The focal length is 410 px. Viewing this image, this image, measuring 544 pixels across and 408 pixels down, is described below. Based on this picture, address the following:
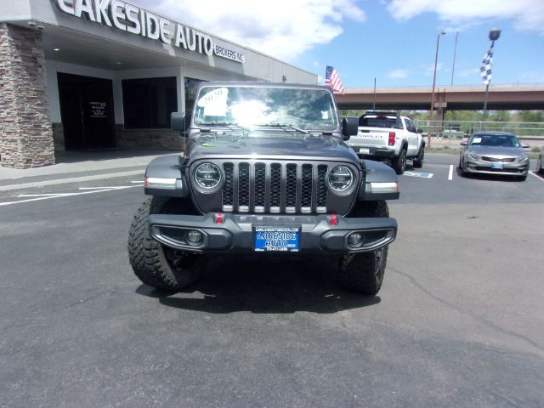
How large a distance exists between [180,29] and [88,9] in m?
4.77

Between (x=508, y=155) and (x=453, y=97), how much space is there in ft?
144

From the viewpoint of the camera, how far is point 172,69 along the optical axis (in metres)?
19.1

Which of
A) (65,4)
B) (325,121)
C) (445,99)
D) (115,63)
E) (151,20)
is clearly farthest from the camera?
(445,99)

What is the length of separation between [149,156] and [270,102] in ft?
43.1

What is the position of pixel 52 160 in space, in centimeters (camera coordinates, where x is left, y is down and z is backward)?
(696, -139, -1296)

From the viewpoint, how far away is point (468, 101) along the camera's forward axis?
5122 centimetres

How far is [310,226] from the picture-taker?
3.04 m

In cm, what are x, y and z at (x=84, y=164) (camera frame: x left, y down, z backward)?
(625, -132, -1364)

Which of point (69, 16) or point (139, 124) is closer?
point (69, 16)

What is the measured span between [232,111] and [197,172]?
59.1 inches

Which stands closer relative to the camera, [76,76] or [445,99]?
[76,76]

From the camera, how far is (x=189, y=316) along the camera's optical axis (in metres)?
3.37

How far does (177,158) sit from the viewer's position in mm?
3895

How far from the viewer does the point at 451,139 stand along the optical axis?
36625mm

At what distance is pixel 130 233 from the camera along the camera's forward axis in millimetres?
3520

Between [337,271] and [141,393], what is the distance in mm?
2507

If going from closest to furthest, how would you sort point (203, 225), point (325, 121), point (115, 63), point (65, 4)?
point (203, 225) < point (325, 121) < point (65, 4) < point (115, 63)

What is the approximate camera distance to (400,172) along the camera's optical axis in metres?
13.0

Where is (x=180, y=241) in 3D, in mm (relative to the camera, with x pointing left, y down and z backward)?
(691, 286, -3096)

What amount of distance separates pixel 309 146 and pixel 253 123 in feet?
3.59

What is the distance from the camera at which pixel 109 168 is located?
41.2 feet
